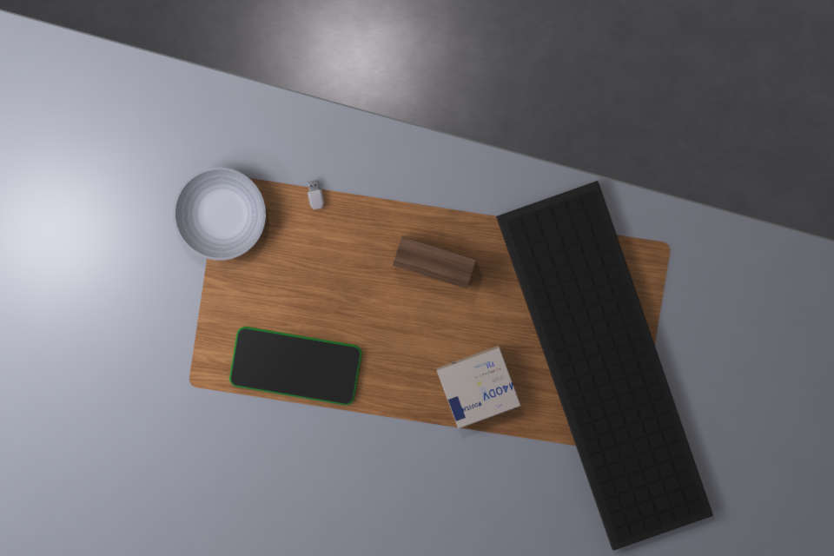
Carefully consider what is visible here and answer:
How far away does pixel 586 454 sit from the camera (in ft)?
4.956

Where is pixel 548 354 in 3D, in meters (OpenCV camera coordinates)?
(0.160, 0.092, 1.505)

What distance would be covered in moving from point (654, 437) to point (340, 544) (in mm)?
408

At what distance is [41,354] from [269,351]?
0.282 m

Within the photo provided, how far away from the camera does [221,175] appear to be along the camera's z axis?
149.1 centimetres

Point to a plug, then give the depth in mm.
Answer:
(315,195), 1501 mm

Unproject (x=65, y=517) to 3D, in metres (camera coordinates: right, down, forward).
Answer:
(-0.434, 0.296, 1.529)

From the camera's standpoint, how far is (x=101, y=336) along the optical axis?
1.519m

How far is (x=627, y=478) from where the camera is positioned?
151.2 cm

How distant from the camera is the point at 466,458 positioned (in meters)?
1.526

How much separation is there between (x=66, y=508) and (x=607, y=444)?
67.0 centimetres

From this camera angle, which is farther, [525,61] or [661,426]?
[525,61]

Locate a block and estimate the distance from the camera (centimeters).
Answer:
(434, 262), 146.8 centimeters

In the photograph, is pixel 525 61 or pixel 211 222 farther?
pixel 525 61

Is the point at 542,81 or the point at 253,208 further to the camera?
the point at 542,81

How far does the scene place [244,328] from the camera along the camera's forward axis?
1509mm

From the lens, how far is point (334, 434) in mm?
1525

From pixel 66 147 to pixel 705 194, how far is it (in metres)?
1.173

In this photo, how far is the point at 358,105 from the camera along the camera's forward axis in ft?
7.220
